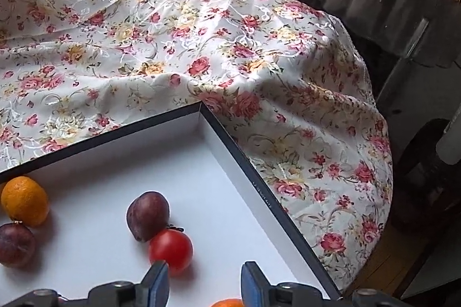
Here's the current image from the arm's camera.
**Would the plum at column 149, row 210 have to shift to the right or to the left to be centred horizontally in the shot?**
Right

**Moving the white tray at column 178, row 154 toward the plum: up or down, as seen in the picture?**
Down

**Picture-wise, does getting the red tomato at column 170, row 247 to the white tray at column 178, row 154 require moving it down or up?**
Up

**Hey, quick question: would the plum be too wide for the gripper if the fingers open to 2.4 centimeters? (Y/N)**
Y

